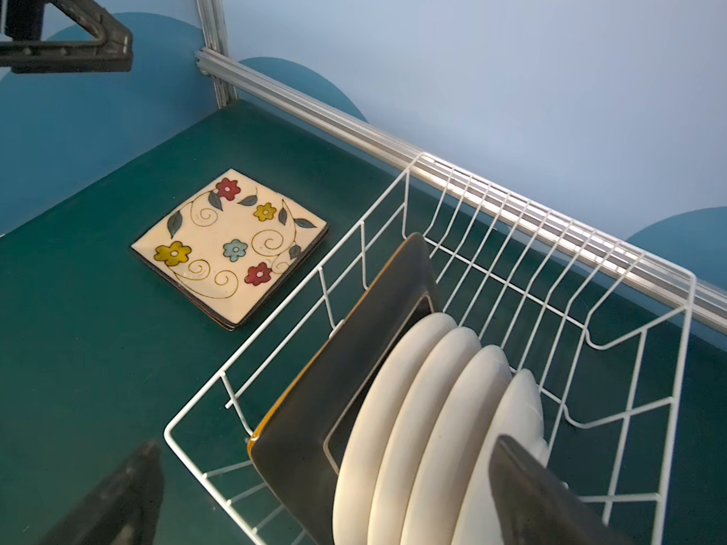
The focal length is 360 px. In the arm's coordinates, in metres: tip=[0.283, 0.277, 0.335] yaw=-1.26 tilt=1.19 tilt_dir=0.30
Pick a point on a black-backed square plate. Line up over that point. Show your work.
Black-backed square plate: at (335, 380)
Going straight down, the gripper lands at: (309, 536)
Offset right in the image ≈ 0.016 m
Offset up in the image ≈ 0.070 m
Image right, in the arm's axes = (cos(yaw), sin(yaw)) = (cos(-1.26), sin(-1.26)) = (0.306, -0.952)
Image up, in the arm's axes = (-sin(yaw), cos(yaw)) = (0.952, 0.306)
Move = offset right × image right + offset up × image up = 0.016 × (0.306, -0.952) + 0.070 × (0.952, 0.306) = (0.072, 0.006) m
Target = tip + move = (0.283, 0.277) + (0.072, 0.006) = (0.355, 0.283) m
Length of the move = √(0.072² + 0.006²) = 0.072 m
Lined up already (within 0.02 m)? 0.072 ≥ 0.02, so no
